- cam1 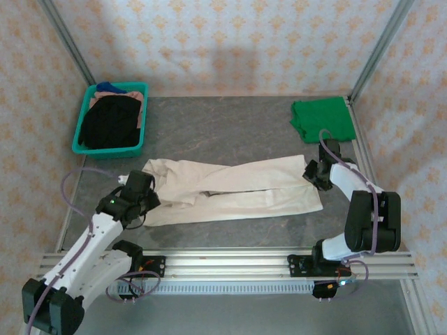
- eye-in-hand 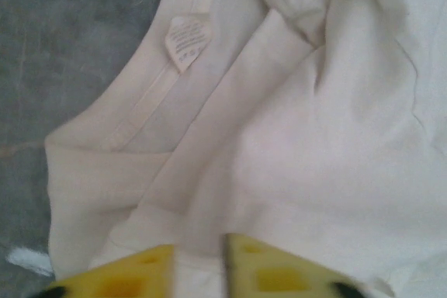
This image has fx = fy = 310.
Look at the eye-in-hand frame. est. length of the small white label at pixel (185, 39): 4 centimeters
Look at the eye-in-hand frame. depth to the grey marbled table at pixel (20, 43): 16 centimeters
